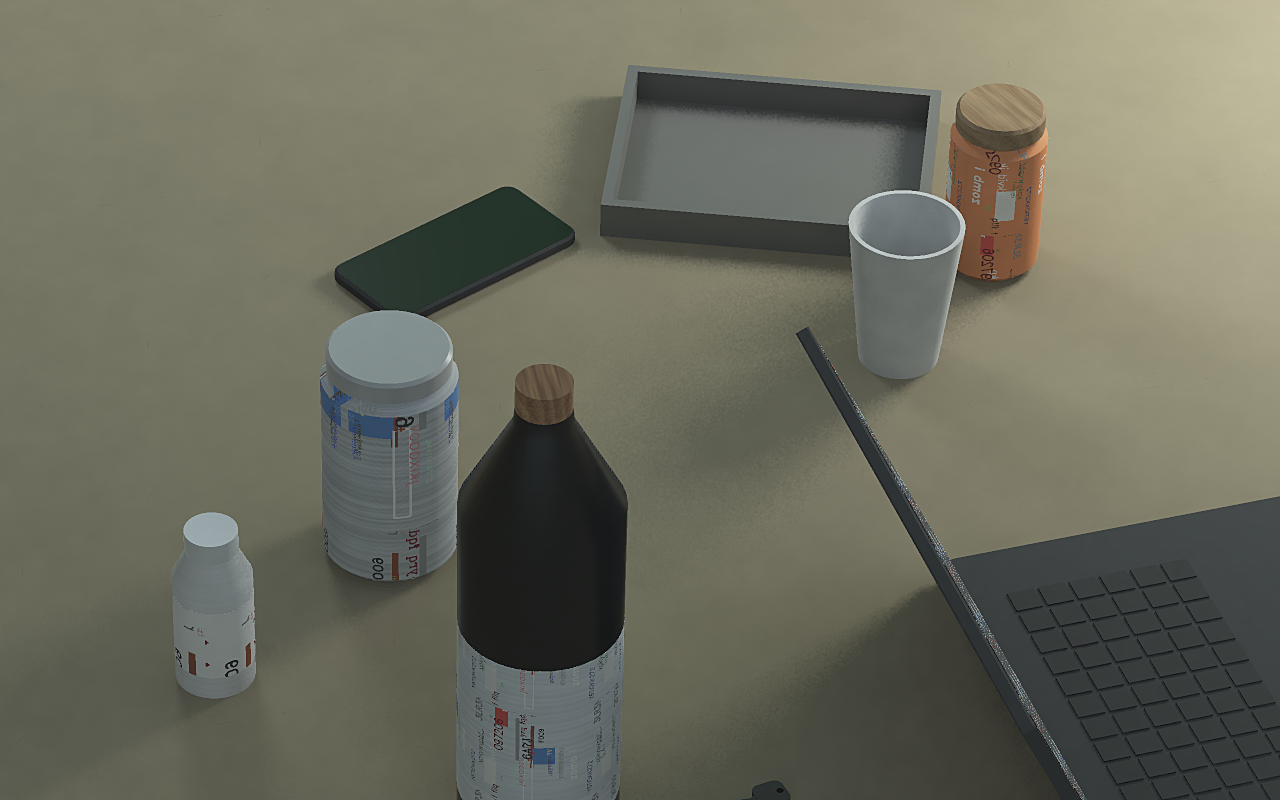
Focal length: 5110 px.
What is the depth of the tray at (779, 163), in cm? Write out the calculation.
Real size ≈ 20.4 cm
Opposite edges: (611, 150), (932, 176)
Size in pixels = sqrt((932 - 611)^2 + (176 - 150)^2) = 322 px
Distance = focal length * real size / size in pixels = 5110 * 20.4 / 322 = 323.7 cm
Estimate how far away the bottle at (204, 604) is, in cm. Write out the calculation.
Real size ≈ 4.4 cm
Opposite edges: (173, 606), (253, 603)
Size in pixels = sqrt((253 - 173)^2 + (606 - 603)^2) = 80 px
Distance = focal length * real size / size in pixels = 5110 * 4.4 / 80 = 281.1 cm
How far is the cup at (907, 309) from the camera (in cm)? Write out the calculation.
Real size ≈ 11.4 cm
Opposite edges: (907, 190), (907, 378)
Size in pixels = 378 - 190 = 188 px
Distance = focal length * real size / size in pixels = 5110 * 11.4 / 188 = 309.9 cm
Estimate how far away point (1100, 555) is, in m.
2.956
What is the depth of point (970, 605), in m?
2.706
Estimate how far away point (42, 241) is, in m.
3.191
